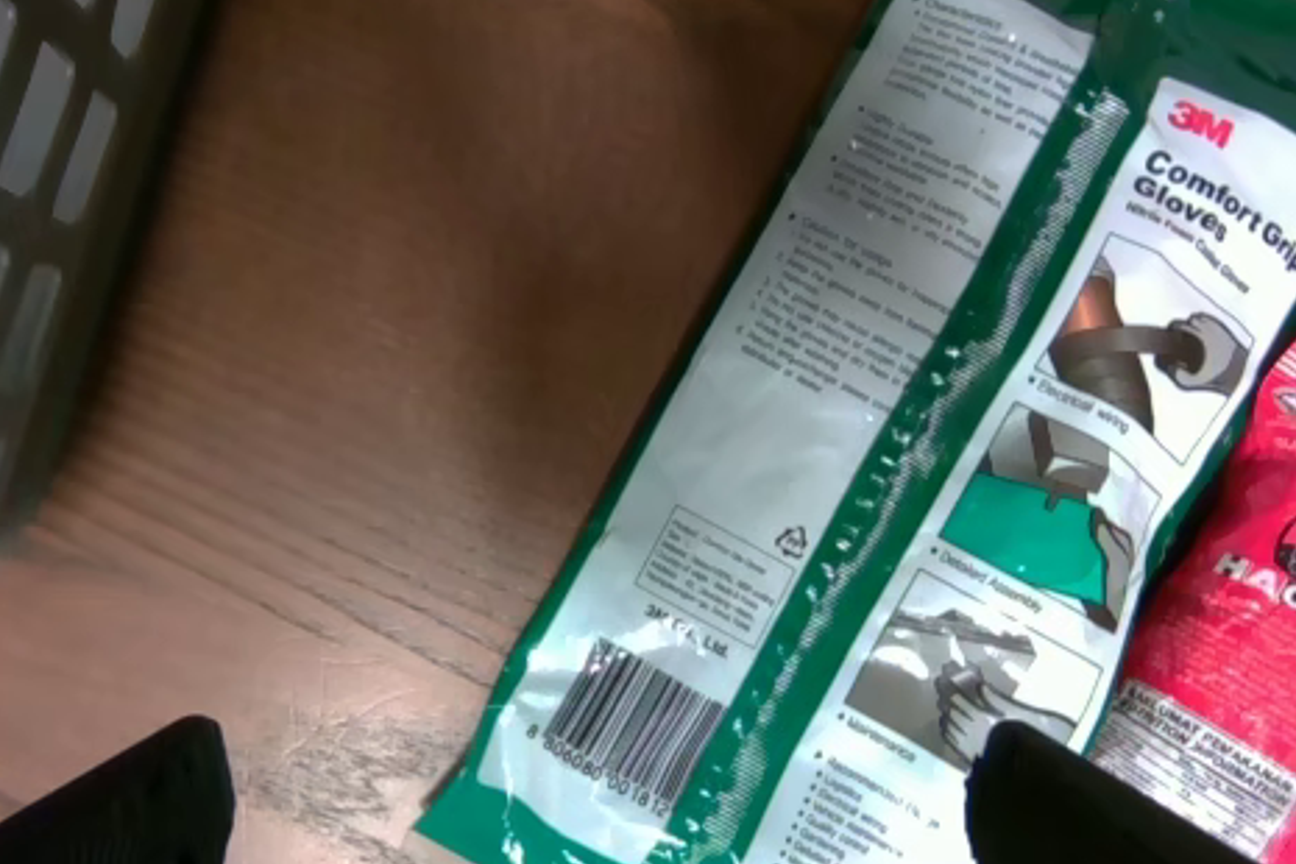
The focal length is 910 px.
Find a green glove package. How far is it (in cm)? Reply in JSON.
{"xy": [1105, 143], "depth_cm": 22.5}
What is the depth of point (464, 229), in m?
0.24
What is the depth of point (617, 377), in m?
0.24
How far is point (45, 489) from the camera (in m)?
0.23
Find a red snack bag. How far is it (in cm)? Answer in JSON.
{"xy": [1291, 728], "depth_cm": 20.9}
